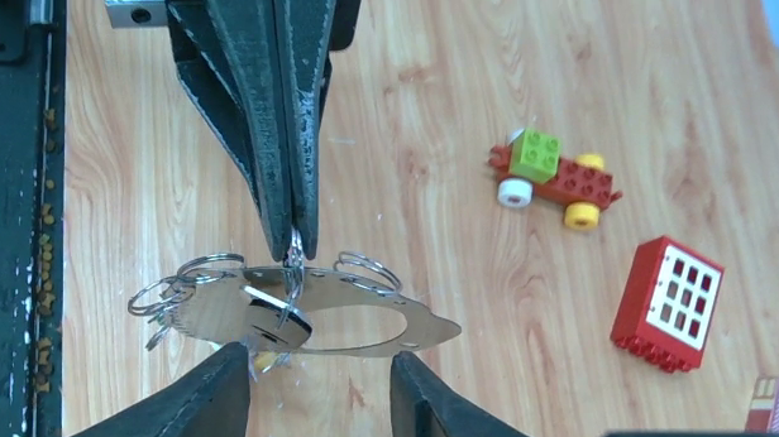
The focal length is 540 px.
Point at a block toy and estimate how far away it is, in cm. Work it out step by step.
Pixel: (663, 318)
Edges: (651, 363), (686, 248)
Size in the image = sqrt((686 - 651)**2 + (363 - 248)**2) = 120 px
Real size ~ 10.3 cm
Depth = focal length * real size / size in the image = 540 * 10.3 / 120 = 46.4 cm
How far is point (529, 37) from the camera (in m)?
0.512
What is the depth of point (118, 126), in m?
0.410
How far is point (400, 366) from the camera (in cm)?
13.2
